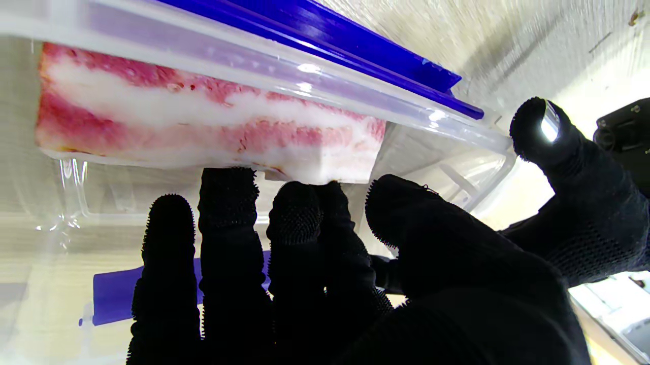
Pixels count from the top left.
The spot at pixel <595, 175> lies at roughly 118 mm from the camera.
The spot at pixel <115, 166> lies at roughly 128 mm from the camera.
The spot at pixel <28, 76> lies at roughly 93 mm from the camera.
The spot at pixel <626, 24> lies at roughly 218 mm from the camera.
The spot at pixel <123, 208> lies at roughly 145 mm from the camera.
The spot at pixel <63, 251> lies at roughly 149 mm from the camera.
